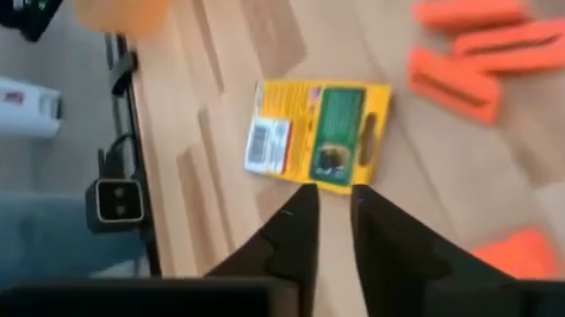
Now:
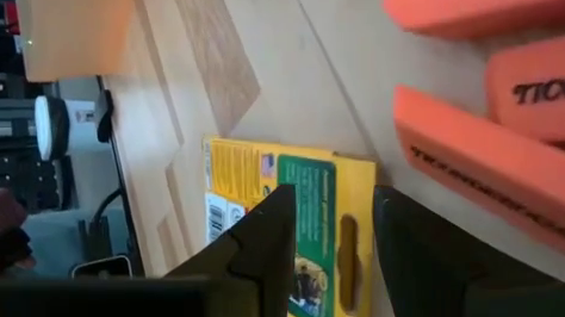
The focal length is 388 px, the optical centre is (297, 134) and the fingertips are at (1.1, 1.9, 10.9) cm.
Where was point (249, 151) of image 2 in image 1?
[301, 86]
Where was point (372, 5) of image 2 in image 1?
[395, 11]
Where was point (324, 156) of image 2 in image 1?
[359, 84]
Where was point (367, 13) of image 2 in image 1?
[392, 15]
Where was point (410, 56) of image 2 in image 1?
[417, 37]
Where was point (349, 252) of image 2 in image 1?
[370, 131]
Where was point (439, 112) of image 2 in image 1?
[432, 56]
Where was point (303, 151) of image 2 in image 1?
[344, 82]
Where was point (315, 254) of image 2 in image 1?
[342, 141]
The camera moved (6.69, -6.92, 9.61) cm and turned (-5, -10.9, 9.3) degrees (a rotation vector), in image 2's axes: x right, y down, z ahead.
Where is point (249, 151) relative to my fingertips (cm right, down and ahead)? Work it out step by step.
In image 1: (301, 86)
Lens distortion: small
With the camera's turn undone = (301, 86) rotated by (5, 10.9, -9.3) degrees = (365, 44)
Disparity in x = 365 - 249 = 116 px
Pixels from centre = 365 - 297 = 68 px
Depth = (focal length · move right - pixels from centre · move ahead) / disparity = (388 · 6.69 - 68 · 9.61) / 116 = (2595.72 - 653.48) / 116 = 1942.24 / 116 = 16.7 cm
Right of the camera = (x - centre x) · depth / focal length = (249 - 297) · 16.7 / 388 = -2.1 cm
Down from the camera = (y - centre y) · depth / focal length = (151 - 134) · 16.7 / 388 = 0.7 cm
Offset = (right, down, depth) - fingertips = (-2.1, 0.7, 16.7) - (1.1, 1.9, 10.9) = (-3.2, -1.2, 5.8) cm
Is that point where the fingertips would close? no
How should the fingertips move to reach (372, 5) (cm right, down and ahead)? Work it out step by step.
In image 1: (395, 11)
Lens distortion: small
With the camera's turn undone = (395, 11) rotated by (5, 10.9, -9.3) degrees = (456, -59)
Disparity in x = 456 - 372 = 84 px
Pixels from centre = 456 - 297 = 159 px
Depth = (focal length · move right - pixels from centre · move ahead) / disparity = (388 · 6.69 - 159 · 9.61) / 84 = (2595.72 - 1527.99) / 84 = 1067.73 / 84 = 12.7 cm
Right of the camera = (x - centre x) · depth / focal length = (372 - 297) · 12.7 / 388 = 2.5 cm
Down from the camera = (y - centre y) · depth / focal length = (5 - 134) · 12.7 / 388 = -4.2 cm
Offset = (right, down, depth) - fingertips = (2.5, -4.2, 12.7) - (1.1, 1.9, 10.9) = (1.4, -6.1, 1.8) cm
Is that point where the fingertips would close? no
